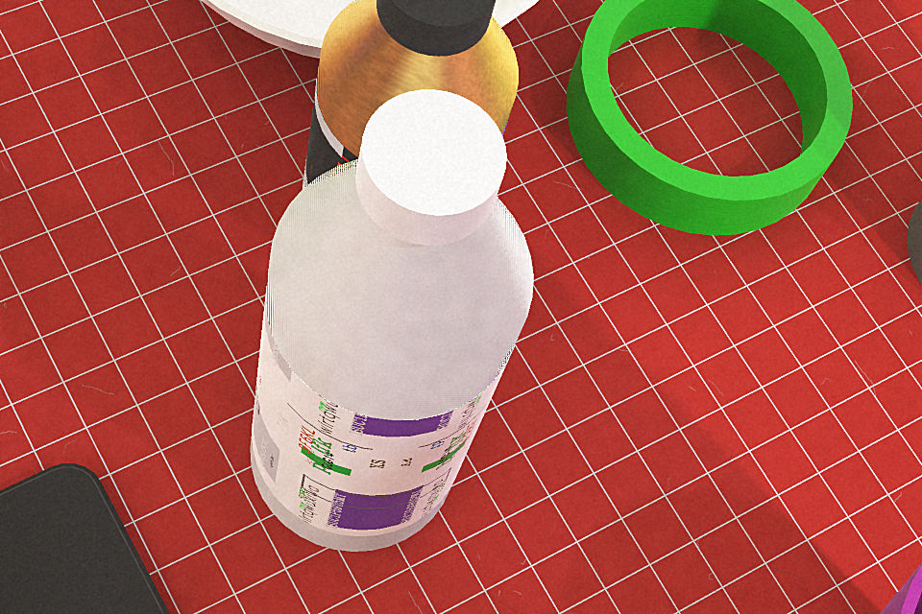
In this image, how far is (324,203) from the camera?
0.357 metres

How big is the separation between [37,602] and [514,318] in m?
0.168

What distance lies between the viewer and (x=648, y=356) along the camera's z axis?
514 millimetres

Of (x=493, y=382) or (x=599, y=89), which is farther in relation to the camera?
(x=599, y=89)

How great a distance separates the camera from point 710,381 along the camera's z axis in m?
0.513

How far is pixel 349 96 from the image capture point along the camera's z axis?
0.426m

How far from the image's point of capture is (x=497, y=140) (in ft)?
1.087

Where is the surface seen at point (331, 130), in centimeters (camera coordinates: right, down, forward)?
(-3.6, -4.9, 44.0)

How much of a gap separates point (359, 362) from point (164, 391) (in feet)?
0.468

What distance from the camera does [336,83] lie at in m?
0.428

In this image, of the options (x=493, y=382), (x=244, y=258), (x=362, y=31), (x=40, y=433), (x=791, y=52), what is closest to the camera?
(x=493, y=382)

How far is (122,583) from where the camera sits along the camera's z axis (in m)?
0.448

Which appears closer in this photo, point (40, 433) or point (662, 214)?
point (40, 433)

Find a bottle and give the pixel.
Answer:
[387,325]

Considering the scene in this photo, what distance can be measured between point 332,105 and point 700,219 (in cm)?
15.1

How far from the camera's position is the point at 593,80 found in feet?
1.731

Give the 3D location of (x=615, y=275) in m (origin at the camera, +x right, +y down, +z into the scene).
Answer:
(0.051, -0.010, 0.525)

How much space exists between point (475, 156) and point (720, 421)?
0.207 meters
